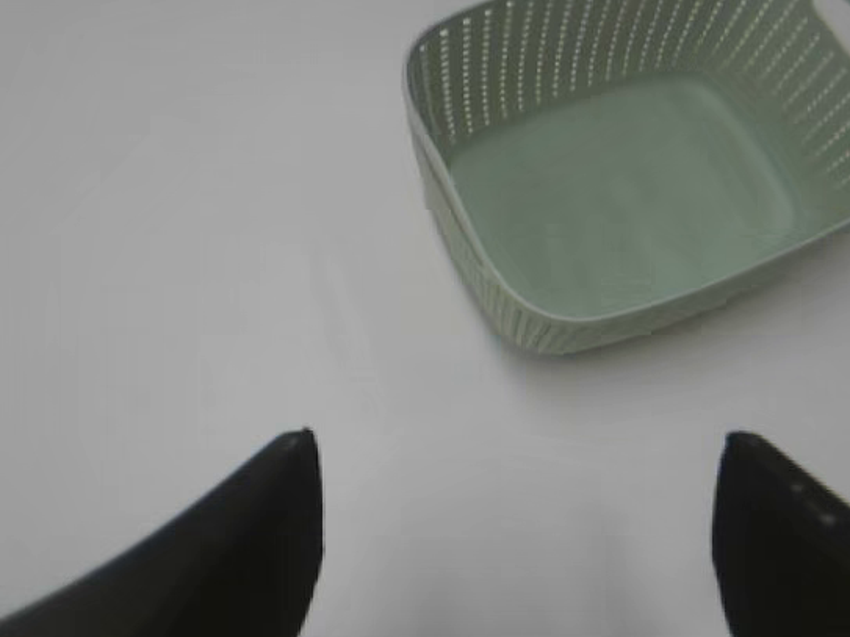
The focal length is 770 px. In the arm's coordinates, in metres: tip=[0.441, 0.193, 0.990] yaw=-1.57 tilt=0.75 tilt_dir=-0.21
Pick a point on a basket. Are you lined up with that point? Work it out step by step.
Basket: at (642, 129)
Where the gripper would land if lowered vertically: (403, 553)
Offset right in the image: about 0.124 m
Offset up in the image: about 0.231 m
Image right, in the arm's axes = (cos(yaw), sin(yaw)) = (cos(-1.57), sin(-1.57)) = (0.001, -1.000)
Image up, in the arm's axes = (-sin(yaw), cos(yaw)) = (1.000, 0.001)
Move = offset right * image right + offset up * image up = 0.124 * (0.001, -1.000) + 0.231 * (1.000, 0.001) = (0.231, -0.124) m
Goal = tip + move = (0.441, 0.193) + (0.231, -0.124) = (0.672, 0.069) m
Length of the move = sqrt(0.231^2 + (-0.124)^2) = 0.262 m
Lined up (within 0.02 m)? 0.262 >= 0.02, so no
